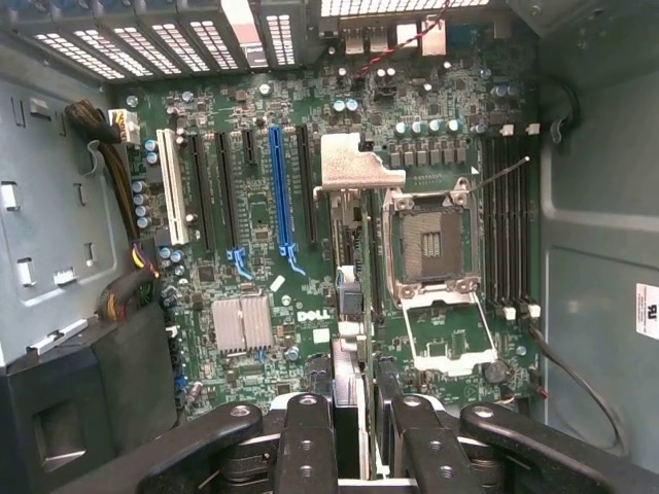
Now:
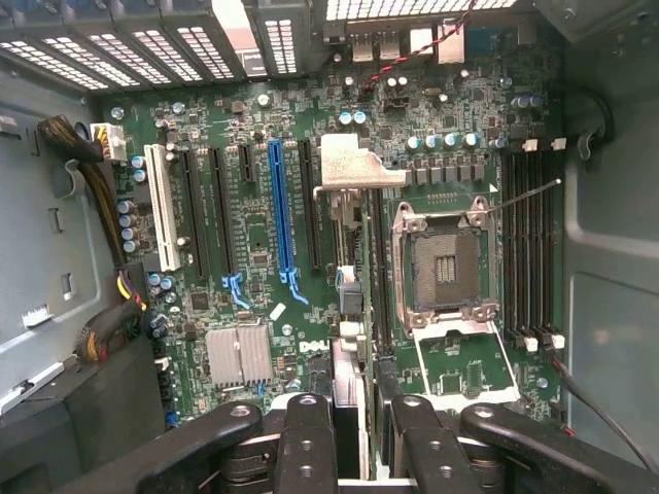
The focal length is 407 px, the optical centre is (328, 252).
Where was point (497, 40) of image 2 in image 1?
[477, 35]
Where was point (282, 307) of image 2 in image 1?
[282, 279]
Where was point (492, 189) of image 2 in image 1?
[474, 171]
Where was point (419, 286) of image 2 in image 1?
[407, 260]
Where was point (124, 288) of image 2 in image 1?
[138, 258]
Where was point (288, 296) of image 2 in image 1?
[287, 269]
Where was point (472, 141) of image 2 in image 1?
[454, 127]
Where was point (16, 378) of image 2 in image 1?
[50, 327]
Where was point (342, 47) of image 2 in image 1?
[336, 41]
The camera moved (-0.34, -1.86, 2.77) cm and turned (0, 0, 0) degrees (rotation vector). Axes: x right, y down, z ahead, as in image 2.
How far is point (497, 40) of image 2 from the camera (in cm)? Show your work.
Match in image 1: (477, 35)
Lens distortion: small
With the camera's turn undone = (477, 35) rotated by (0, 0, 0) degrees = (477, 35)
Parallax in x = 477 - 497 = -20 px
Pixels from centre = 477 - 328 = 149 px
Depth = (focal length · move right - pixels from centre · move ahead) / parallax = (407 · (-0.34) - 149 · 2.77) / (-20) = (-138.38 - 412.73) / (-20) = -551.11 / (-20) = 27.6 cm
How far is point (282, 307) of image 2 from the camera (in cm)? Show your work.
Match in image 1: (282, 279)
Lens distortion: small
With the camera's turn undone = (282, 279) rotated by (0, 0, 0) degrees = (282, 279)
Parallax in y = 279 - 307 = -28 px
Pixels from centre = 279 - 252 = 27 px
Depth = (focal length · move down - pixels from centre · move ahead) / parallax = (407 · (-1.86) - 27 · 2.77) / (-28) = (-757.02 - 74.79) / (-28) = -831.81 / (-28) = 29.7 cm
